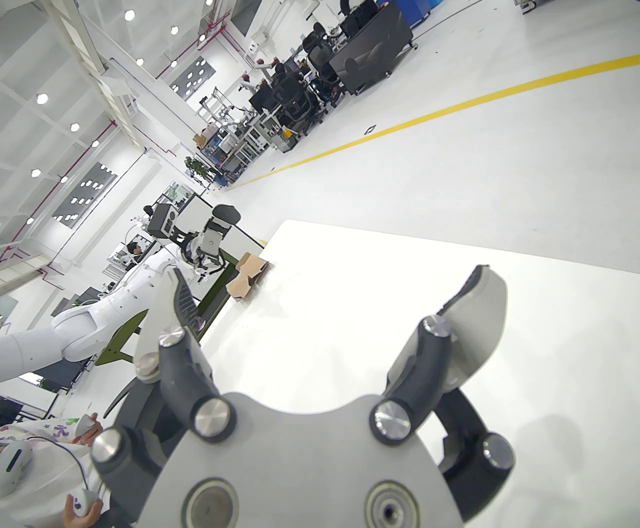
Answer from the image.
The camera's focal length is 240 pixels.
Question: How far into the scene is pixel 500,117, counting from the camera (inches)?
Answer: Roughly 52.9 in

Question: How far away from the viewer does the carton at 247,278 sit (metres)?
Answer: Roughly 0.725 m

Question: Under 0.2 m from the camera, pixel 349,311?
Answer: No

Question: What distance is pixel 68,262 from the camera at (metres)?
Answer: Roughly 4.512 m

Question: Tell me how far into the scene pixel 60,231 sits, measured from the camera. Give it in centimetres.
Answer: Roughly 454.3 cm

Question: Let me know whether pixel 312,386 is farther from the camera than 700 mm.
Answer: No

